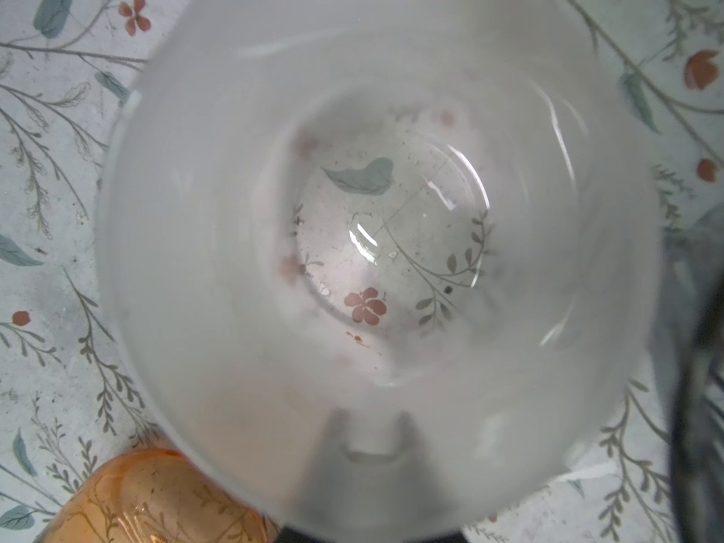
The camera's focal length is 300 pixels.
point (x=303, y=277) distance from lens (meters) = 0.134
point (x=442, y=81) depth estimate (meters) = 0.110
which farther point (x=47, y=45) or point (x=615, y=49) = point (x=47, y=45)
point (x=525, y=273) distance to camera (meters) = 0.118
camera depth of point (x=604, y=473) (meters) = 0.127
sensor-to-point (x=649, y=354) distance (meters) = 0.115
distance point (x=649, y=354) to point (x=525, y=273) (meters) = 0.057
